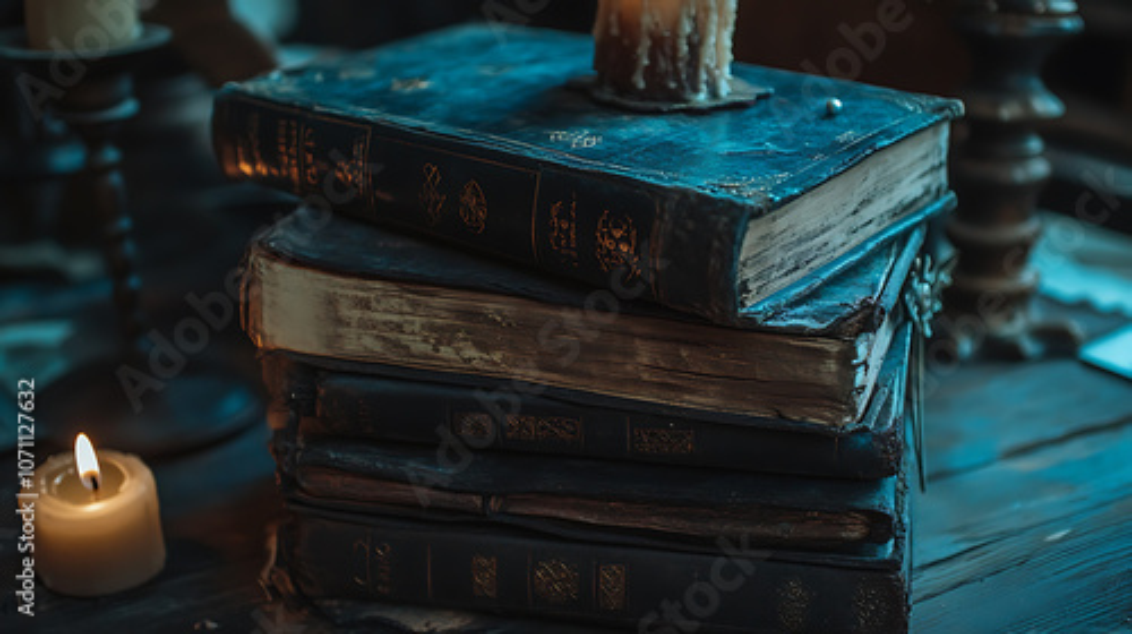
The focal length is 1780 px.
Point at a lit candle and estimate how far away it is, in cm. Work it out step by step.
Pixel: (96, 521)
Opposite edges: (84, 435), (103, 594)
Apparent size = √((103 − 84)² + (594 − 435)²) = 160 px
True size ≈ 5.9 cm
Depth = focal length × true size ÷ apparent size = 1780 × 5.9 ÷ 160 = 65.6 cm
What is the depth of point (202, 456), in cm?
75.8
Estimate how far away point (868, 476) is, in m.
0.61
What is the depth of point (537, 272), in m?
0.63
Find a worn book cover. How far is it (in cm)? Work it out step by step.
Pixel: (594, 161)
Opposite edges: (213, 121), (947, 195)
Apparent size = √((947 − 213)² + (195 − 121)²) = 738 px
True size ≈ 26.5 cm
Depth = focal length × true size ÷ apparent size = 1780 × 26.5 ÷ 738 = 63.9 cm
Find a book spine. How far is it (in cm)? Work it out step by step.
Pixel: (569, 429)
Opposite edges: (275, 392), (895, 460)
Apparent size = √((895 − 275)² + (460 − 392)²) = 624 px
True size ≈ 22.1 cm
Depth = focal length × true size ÷ apparent size = 1780 × 22.1 ÷ 624 = 63.0 cm
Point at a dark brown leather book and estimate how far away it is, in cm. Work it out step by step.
Pixel: (562, 324)
Opposite edges: (243, 297), (881, 358)
Apparent size = √((881 − 243)² + (358 − 297)²) = 641 px
True size ≈ 22.4 cm
Depth = focal length × true size ÷ apparent size = 1780 × 22.4 ÷ 641 = 62.2 cm
